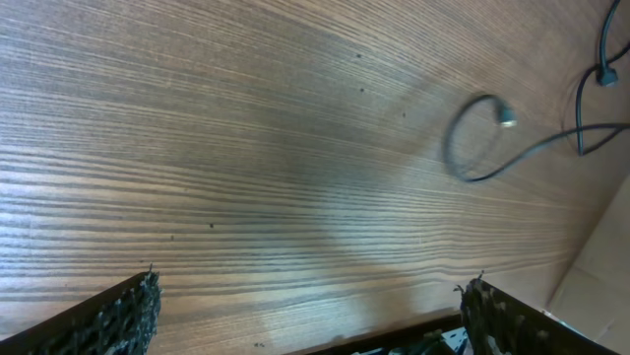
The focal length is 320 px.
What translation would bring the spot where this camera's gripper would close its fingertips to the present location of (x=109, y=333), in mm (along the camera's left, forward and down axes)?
(47, -22, 2)

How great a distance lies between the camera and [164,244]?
9.67 inches

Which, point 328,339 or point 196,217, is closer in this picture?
point 196,217

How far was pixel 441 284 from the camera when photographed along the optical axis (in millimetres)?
491

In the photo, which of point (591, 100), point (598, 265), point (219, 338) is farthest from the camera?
point (598, 265)

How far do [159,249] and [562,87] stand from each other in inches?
20.69

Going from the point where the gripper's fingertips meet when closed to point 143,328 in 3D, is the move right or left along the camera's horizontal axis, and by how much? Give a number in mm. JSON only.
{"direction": "left", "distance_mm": 46}

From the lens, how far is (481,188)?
1.423 ft

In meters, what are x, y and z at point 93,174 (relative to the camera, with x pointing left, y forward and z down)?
(0.142, 0.203, -0.003)

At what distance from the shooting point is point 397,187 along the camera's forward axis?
1.147ft

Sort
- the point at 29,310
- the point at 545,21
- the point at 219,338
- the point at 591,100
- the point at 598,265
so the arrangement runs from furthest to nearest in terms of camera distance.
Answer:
the point at 598,265, the point at 591,100, the point at 545,21, the point at 219,338, the point at 29,310

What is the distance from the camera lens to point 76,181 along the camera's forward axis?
0.200 m

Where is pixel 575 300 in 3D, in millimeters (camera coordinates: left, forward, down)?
(-647, 785, 302)

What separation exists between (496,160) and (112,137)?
1.416 ft

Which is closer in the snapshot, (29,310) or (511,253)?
(29,310)

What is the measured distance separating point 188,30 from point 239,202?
0.428ft

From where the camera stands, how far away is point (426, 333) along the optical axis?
0.496 m

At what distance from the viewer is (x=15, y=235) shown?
19.5cm

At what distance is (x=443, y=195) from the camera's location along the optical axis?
397mm

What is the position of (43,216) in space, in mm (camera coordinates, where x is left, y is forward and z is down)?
(171, 199, 24)

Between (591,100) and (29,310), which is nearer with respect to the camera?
(29,310)

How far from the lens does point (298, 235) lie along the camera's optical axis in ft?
1.011

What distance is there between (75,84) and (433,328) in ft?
1.818

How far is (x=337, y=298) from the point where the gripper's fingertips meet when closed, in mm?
303

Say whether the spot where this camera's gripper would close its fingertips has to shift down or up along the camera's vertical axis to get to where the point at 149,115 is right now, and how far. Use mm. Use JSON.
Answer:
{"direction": "up", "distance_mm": 74}

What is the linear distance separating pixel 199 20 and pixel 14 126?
120mm
